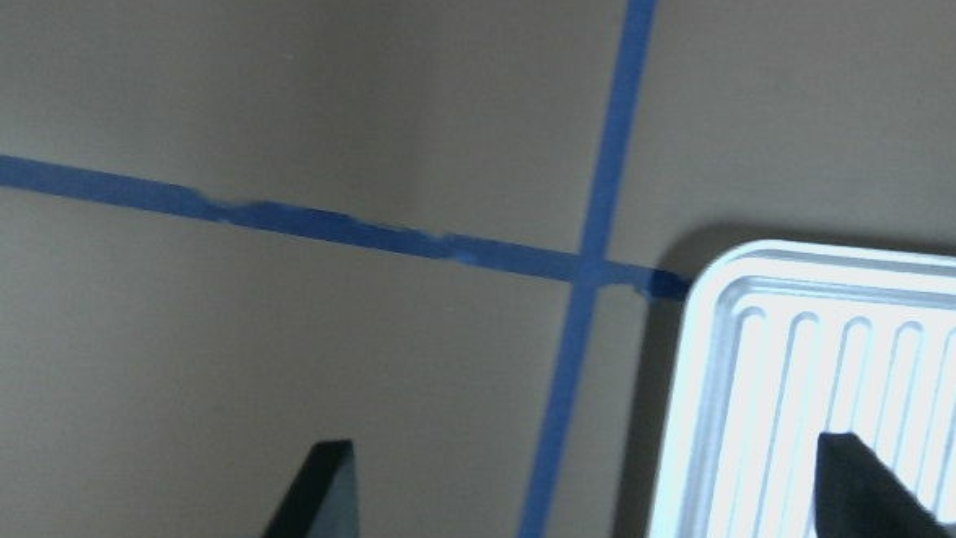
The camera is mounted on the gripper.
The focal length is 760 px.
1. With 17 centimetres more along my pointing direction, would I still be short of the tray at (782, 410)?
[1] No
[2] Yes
[1] No
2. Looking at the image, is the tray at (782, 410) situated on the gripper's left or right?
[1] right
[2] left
[1] right
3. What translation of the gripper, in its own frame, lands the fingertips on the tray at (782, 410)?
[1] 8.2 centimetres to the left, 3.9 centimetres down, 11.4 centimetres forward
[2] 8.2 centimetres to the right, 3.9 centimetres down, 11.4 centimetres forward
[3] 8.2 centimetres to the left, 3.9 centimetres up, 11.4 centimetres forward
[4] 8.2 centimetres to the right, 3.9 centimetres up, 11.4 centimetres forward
[2] 8.2 centimetres to the right, 3.9 centimetres down, 11.4 centimetres forward
